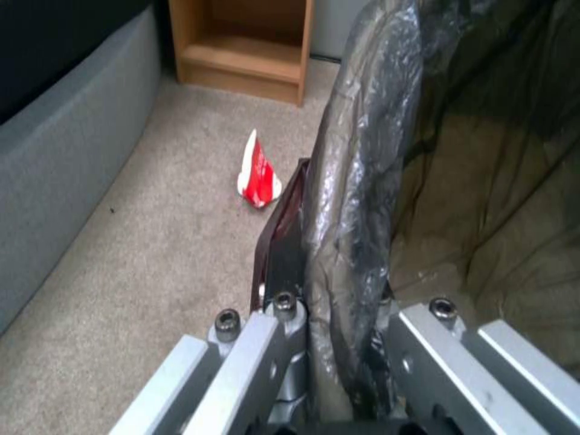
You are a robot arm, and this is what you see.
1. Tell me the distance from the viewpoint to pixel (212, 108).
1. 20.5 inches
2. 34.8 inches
2
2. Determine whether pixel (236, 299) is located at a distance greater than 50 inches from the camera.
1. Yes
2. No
2
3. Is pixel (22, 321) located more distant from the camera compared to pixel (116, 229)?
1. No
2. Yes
1
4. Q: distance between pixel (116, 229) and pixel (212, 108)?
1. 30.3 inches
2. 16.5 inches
2
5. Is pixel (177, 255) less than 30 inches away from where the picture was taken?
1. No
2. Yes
2
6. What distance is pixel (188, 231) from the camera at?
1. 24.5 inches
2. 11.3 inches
1
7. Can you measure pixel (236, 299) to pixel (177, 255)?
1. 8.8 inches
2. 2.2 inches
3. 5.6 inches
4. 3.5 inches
3
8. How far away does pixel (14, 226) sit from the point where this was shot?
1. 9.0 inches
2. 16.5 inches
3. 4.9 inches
2
